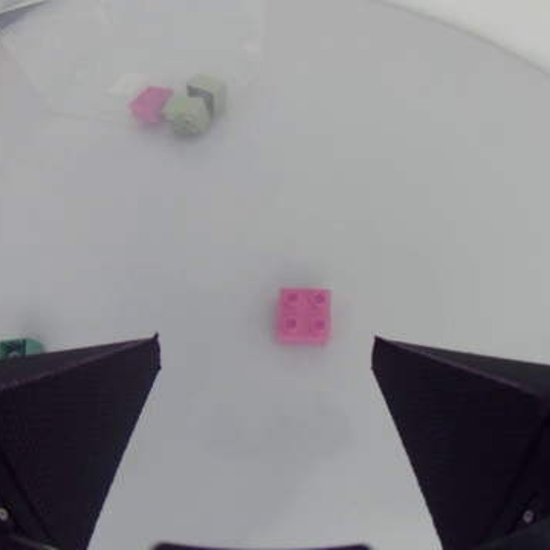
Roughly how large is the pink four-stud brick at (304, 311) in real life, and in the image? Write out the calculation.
Actual size: about 3.2 cm
Edge pixels: (304, 289), (304, 342)
Size in the image = 342 - 289 = 53 px
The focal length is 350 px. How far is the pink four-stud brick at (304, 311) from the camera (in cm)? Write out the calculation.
Distance = focal length * actual size / size in the image = 350 * 3.2 / 53 = 21.1 cm
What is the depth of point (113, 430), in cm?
7.2
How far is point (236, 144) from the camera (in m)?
0.292
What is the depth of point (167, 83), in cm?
24.2
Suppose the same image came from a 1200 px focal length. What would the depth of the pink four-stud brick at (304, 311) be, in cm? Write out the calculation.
Distance = focal length * actual size / size in the image = 1200 * 3.2 / 53 = 72.5 cm
